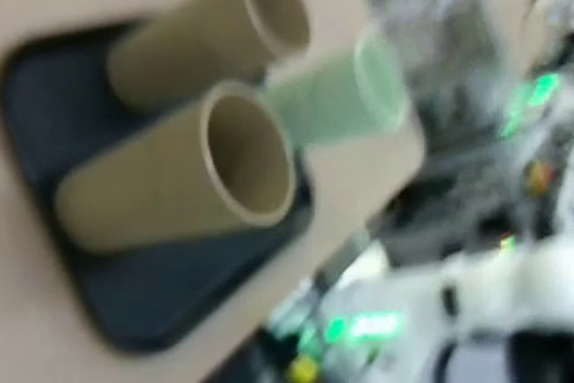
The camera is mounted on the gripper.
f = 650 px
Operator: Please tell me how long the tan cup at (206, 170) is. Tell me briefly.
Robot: Around 163 mm, longest side.
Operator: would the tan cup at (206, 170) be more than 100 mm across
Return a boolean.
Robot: false
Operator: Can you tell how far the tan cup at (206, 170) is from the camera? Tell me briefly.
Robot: Roughly 365 mm.
